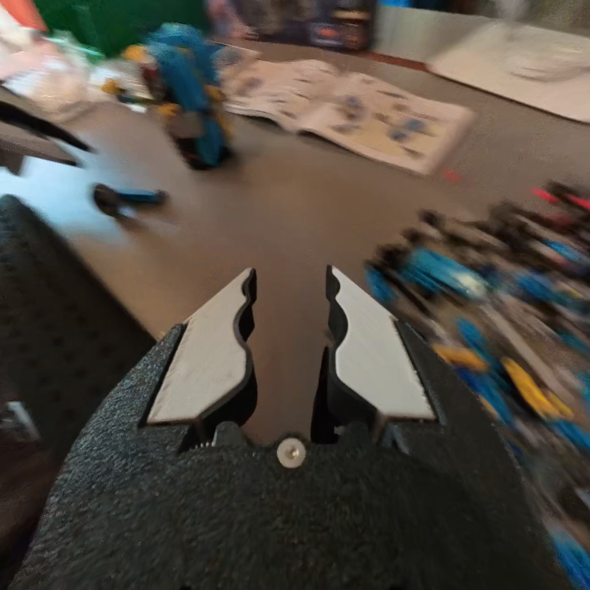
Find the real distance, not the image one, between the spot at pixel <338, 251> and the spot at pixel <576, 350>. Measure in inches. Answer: It's about 8 inches.
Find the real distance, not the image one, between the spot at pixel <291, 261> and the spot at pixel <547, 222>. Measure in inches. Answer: It's about 9 inches.
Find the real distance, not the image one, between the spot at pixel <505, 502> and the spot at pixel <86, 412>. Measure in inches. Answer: It's about 10 inches.
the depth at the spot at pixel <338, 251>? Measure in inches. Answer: 10 inches.
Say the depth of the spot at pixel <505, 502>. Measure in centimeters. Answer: Roughly 5 centimeters.
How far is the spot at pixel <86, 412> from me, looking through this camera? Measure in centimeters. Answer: 19 centimeters from the camera.
